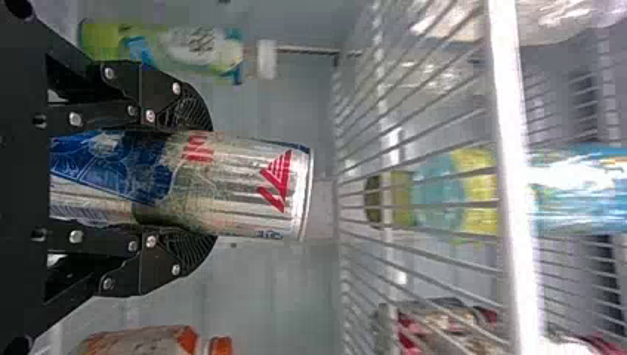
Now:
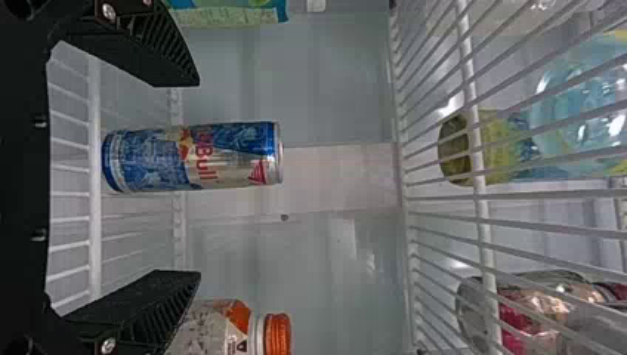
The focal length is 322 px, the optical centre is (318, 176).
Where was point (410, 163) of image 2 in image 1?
[344, 202]
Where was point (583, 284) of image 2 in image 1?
[462, 308]
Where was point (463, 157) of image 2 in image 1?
[378, 210]
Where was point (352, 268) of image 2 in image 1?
[293, 291]
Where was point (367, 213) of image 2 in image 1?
[307, 242]
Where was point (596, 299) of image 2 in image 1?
[471, 321]
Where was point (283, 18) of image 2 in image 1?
[237, 82]
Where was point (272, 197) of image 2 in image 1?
hidden
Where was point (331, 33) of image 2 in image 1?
[283, 81]
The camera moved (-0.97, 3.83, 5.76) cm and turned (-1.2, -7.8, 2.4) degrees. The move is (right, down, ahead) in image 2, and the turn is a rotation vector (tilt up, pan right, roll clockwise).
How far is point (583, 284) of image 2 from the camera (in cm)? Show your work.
Match in image 1: (462, 308)
Lens distortion: small
Corrected for the turn = (462, 308) rotated by (1.2, 7.8, -2.4) degrees = (523, 302)
Shift in x = 523 - 583 = -60 px
Pixels from centre = 523 - 318 = 205 px
Depth = (focal length * move right - pixels from centre * move ahead) / shift = (322 * (-0.97) - 205 * 5.76) / (-60) = (-312.34 - 1180.8) / (-60) = -1493.14 / (-60) = 24.9 cm
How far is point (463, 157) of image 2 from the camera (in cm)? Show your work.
Match in image 1: (378, 210)
Lens distortion: small
Corrected for the turn = (378, 210) rotated by (1.2, 7.8, -2.4) degrees = (426, 201)
Shift in y = 201 - 157 = 44 px
Pixels from centre = 201 - 176 = 25 px
Depth = (focal length * move down - pixels from centre * move ahead) / shift = (322 * 3.83 - 25 * 5.76) / 44 = (1233.26 - 144) / 44 = 1089.26 / 44 = 24.8 cm
